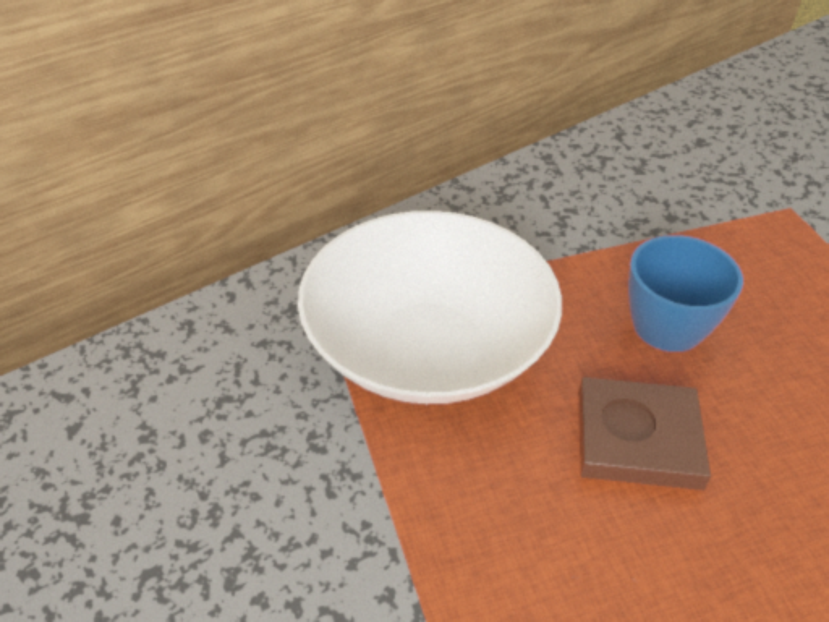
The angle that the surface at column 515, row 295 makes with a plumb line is 41°.
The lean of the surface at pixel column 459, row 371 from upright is 87°.
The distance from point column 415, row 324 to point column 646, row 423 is 0.169m.
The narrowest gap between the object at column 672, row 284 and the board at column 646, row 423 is 0.037m.
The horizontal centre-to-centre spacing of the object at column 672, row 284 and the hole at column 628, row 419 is 0.105m.
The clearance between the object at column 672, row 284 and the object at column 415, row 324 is 0.050m.
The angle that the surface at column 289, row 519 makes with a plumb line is 90°.
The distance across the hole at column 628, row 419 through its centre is 0.033m.
